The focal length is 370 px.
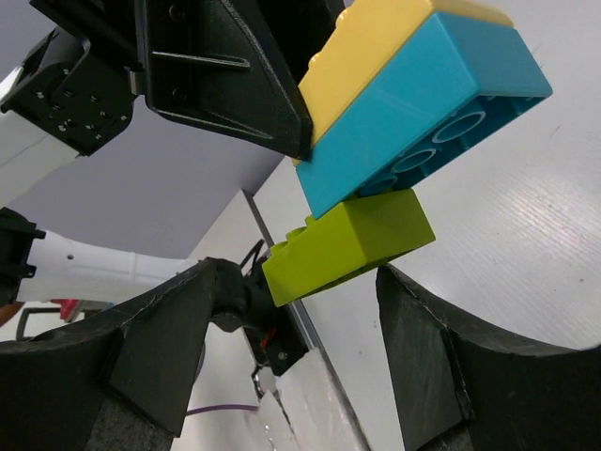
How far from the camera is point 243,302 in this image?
517 millimetres

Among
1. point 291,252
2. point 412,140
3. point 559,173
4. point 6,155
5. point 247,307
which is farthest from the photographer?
point 247,307

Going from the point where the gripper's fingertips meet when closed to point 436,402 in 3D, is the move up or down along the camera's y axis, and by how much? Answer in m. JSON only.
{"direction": "down", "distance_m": 0.019}

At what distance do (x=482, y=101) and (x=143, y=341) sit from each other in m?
0.10

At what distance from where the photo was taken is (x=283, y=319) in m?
0.56

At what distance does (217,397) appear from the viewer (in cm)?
64.2

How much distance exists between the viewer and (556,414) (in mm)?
45

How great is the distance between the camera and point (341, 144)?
10.0cm

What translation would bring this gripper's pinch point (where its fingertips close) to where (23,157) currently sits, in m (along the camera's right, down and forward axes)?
(-0.194, -0.065, 0.106)

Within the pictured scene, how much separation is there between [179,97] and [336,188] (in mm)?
87

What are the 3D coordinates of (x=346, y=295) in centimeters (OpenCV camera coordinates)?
(5.3, 10.0, 51.2)

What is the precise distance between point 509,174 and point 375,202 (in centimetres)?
36.4

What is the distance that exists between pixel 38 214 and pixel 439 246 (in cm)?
68.4

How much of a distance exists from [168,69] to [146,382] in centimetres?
11.5

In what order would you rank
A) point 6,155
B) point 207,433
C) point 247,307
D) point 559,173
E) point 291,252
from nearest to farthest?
1. point 291,252
2. point 6,155
3. point 559,173
4. point 247,307
5. point 207,433

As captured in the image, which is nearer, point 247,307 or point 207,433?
point 247,307

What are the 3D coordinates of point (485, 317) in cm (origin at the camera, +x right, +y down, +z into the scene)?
(18.3, 9.6, 37.7)

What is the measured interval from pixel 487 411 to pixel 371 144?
0.06 meters

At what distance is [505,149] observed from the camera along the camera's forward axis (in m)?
0.42

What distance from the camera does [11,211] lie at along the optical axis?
1.238ft

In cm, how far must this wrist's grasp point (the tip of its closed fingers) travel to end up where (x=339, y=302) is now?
38.2

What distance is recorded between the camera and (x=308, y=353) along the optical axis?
0.51 m

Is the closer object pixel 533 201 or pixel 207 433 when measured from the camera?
pixel 533 201

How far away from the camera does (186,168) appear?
2.353 ft

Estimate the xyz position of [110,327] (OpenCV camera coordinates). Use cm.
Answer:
(-4.3, 2.3, 8.0)

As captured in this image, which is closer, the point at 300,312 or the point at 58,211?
the point at 300,312

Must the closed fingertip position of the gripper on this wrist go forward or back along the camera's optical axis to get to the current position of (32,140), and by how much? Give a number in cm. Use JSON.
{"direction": "forward", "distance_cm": 9.6}
